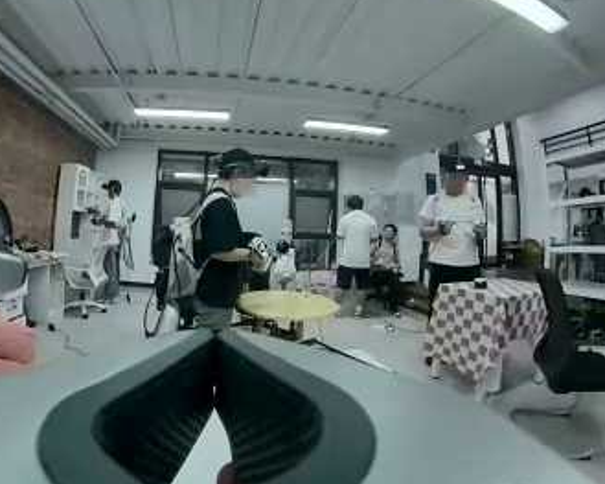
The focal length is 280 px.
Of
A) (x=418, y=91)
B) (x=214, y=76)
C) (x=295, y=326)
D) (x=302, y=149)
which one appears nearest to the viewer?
(x=295, y=326)

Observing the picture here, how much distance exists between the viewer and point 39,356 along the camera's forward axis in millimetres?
1562

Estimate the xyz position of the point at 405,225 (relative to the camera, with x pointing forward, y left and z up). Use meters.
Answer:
(5.382, -1.946, 0.280)

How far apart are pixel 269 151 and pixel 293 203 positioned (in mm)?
1029

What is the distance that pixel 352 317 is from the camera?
3908 millimetres

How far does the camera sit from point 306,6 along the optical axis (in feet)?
5.885

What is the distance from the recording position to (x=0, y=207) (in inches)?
65.40

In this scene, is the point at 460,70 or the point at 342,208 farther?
the point at 342,208

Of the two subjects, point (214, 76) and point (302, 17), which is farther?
point (214, 76)

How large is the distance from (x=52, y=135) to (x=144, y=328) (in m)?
2.808

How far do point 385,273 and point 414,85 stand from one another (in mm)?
2689

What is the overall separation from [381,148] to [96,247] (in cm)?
507.8

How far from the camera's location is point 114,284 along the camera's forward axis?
317.1 cm

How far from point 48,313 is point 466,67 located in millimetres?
5146

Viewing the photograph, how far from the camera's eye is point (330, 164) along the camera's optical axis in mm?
5260

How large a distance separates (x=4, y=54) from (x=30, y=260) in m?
1.864

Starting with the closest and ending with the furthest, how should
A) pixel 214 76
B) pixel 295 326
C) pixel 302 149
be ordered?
pixel 295 326, pixel 214 76, pixel 302 149

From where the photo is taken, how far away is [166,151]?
4187mm

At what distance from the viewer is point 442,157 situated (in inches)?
226.71

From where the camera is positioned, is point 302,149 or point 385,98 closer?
point 385,98

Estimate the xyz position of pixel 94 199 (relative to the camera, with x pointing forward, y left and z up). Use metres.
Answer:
(3.275, 2.993, 0.554)

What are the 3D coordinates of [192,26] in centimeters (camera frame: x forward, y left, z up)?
(186.2, 86.6, 188.7)

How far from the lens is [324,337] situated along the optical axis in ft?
10.228
